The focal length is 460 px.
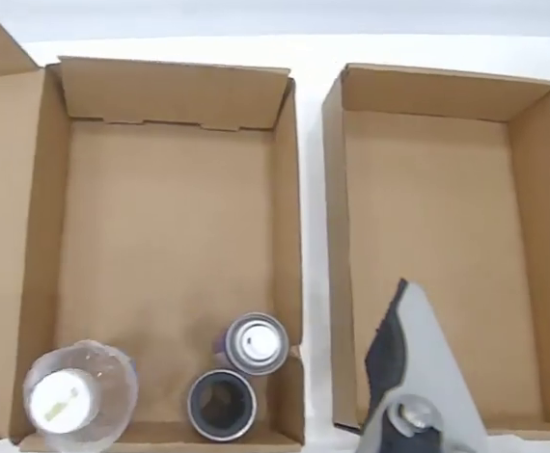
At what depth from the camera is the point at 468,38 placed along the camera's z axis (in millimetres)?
581

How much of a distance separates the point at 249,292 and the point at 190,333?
0.067 meters

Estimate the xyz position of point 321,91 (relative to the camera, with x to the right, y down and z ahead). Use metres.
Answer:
(0.047, -0.141, 0.515)

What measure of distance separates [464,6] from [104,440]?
6.215ft

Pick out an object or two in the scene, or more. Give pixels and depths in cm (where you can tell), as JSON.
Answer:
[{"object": "clear bottle", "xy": [80, 404]}, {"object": "spray can", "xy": [253, 343], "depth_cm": 31.6}, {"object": "black cup", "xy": [221, 404], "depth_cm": 33.3}]

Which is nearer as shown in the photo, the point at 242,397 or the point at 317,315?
the point at 242,397

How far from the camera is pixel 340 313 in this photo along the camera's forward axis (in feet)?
1.346

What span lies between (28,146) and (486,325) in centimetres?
45.0

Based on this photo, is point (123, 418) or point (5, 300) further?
point (5, 300)

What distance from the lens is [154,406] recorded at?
37.7 cm

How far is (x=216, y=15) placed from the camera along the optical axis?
150.4cm

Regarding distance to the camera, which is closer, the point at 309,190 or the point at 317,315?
the point at 317,315

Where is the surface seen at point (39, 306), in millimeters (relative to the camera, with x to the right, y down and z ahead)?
(-191, 65, 347)

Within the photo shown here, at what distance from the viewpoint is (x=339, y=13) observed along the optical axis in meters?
1.617

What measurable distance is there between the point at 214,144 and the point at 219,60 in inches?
3.79

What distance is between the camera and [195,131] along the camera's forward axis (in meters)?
0.464

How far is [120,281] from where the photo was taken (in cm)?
40.2

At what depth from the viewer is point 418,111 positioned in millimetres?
520
